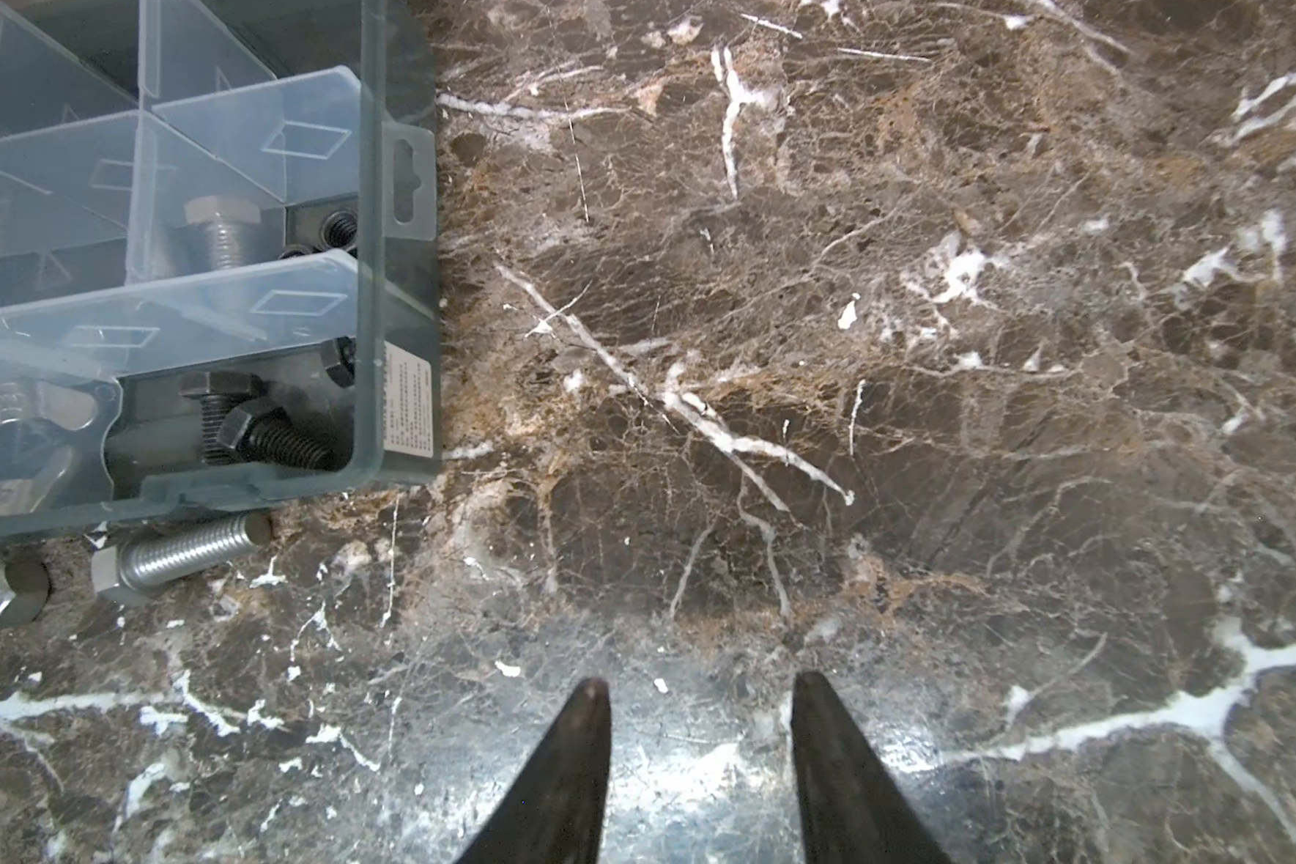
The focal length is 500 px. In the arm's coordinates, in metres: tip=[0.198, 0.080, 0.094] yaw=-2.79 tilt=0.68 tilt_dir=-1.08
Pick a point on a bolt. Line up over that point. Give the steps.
Bolt: at (134, 569)
Where the gripper would land: (726, 620)
Offset right in the image: about -0.217 m
Offset up in the image: about 0.019 m
Image right, in the arm's axes = (cos(yaw), sin(yaw)) = (cos(-2.79), sin(-2.79)) = (-0.939, -0.344)
Image up, in the arm's axes = (-sin(yaw), cos(yaw)) = (0.344, -0.939)
Move = offset right * image right + offset up * image up = -0.217 * (-0.939, -0.344) + 0.019 * (0.344, -0.939) = (0.210, 0.057) m
New position = tip + move = (0.198, 0.080) + (0.210, 0.057) = (0.408, 0.137) m
Length of the move = sqrt(0.210^2 + 0.057^2) = 0.218 m
Lined up before the move (within 0.02 m)? 0.218 >= 0.02, so no
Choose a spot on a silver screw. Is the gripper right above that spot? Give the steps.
Silver screw: at (227, 218)
Where the gripper would land: (726, 620)
Offset right in the image: about -0.192 m
Offset up in the image: about 0.144 m
Image right, in the arm's axes = (cos(yaw), sin(yaw)) = (cos(-2.79), sin(-2.79)) = (-0.939, -0.344)
Image up, in the arm's axes = (-sin(yaw), cos(yaw)) = (0.344, -0.939)
Move = offset right * image right + offset up * image up = -0.192 * (-0.939, -0.344) + 0.144 * (0.344, -0.939) = (0.230, -0.069) m
New position = tip + move = (0.198, 0.080) + (0.230, -0.069) = (0.428, 0.011) m
Length of the move = sqrt(0.230^2 + (-0.069)^2) = 0.240 m
Lined up (within 0.02 m)? 0.240 >= 0.02, so no
